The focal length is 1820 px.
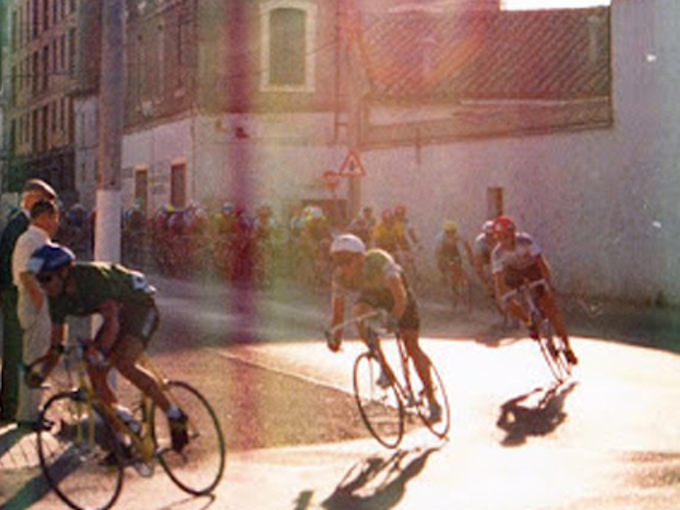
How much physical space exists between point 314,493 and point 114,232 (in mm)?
4155

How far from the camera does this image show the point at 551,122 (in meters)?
34.1

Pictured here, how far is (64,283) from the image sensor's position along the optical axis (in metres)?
9.97

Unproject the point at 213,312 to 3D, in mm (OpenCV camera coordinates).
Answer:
(-1896, 864, 27340)

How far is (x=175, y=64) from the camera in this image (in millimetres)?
55035

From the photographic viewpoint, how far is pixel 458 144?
3816 cm

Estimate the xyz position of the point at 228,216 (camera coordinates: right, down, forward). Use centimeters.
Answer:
(-241, -83, 3924)

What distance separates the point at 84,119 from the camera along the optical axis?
6952 cm

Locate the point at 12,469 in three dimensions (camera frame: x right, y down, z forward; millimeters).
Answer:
(-2053, 1342, 11411)

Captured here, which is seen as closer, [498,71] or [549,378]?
[549,378]

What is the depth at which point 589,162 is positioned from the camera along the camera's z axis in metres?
32.6

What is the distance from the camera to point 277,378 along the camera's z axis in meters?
17.3

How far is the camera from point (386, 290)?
1301 centimetres

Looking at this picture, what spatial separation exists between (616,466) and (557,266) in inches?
882

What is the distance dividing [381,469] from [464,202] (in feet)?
86.8

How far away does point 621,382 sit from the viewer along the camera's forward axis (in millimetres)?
16776

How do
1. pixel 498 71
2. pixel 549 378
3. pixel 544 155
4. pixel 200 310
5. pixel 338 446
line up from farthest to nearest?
1. pixel 498 71
2. pixel 544 155
3. pixel 200 310
4. pixel 549 378
5. pixel 338 446

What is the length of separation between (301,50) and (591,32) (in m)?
8.92

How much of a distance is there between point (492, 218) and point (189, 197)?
17.1 meters

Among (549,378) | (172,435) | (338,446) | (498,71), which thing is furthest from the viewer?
(498,71)

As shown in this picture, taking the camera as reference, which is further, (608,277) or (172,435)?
(608,277)

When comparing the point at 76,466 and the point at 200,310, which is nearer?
the point at 76,466

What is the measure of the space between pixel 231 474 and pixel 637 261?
66.7 feet
